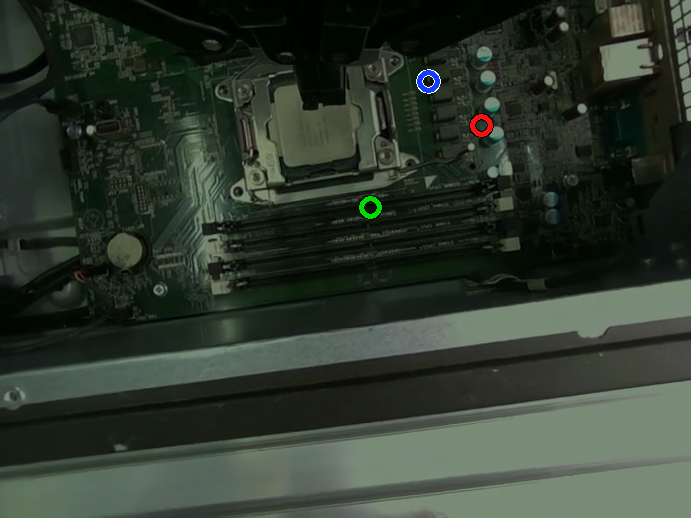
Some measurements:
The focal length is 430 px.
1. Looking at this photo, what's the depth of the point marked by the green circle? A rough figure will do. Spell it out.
Twenty-three centimetres.
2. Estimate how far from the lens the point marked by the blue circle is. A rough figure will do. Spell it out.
Twenty-three centimetres.
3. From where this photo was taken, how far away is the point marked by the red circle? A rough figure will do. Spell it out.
Twenty-three centimetres.
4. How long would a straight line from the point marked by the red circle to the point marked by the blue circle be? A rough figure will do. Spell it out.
Four centimetres.
